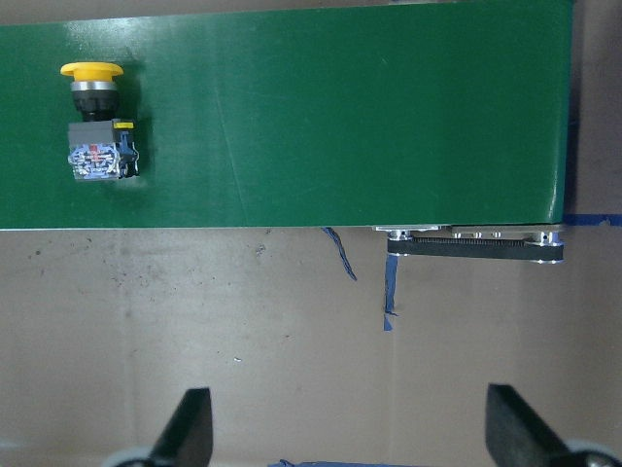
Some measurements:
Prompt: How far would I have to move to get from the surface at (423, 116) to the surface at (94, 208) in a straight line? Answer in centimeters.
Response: Roughly 25cm in a straight line.

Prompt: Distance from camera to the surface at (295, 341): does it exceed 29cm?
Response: yes

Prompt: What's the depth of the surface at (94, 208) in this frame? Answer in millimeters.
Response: Roughly 345mm from the viewpoint.

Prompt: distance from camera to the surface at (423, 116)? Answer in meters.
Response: Maybe 0.32m.

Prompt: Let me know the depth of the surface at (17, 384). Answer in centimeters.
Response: Estimated at 45cm.

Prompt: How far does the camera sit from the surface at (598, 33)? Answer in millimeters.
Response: I'd estimate 363mm.

